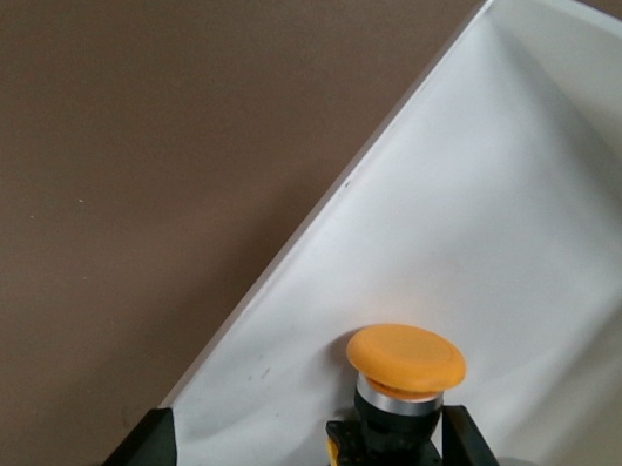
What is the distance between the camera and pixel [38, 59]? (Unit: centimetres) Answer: 32.7
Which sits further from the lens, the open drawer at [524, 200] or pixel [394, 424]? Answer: open drawer at [524, 200]
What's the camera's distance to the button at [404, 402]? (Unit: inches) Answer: 5.5
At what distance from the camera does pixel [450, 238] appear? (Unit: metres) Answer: 0.166
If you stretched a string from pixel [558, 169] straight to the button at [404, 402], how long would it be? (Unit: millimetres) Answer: 104
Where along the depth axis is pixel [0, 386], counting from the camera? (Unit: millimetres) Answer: 366
